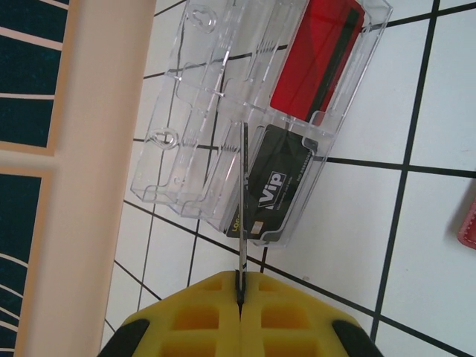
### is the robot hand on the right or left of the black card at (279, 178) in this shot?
left

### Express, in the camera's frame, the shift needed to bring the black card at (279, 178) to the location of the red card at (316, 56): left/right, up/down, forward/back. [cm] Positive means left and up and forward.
-2.4, +8.8, -2.1

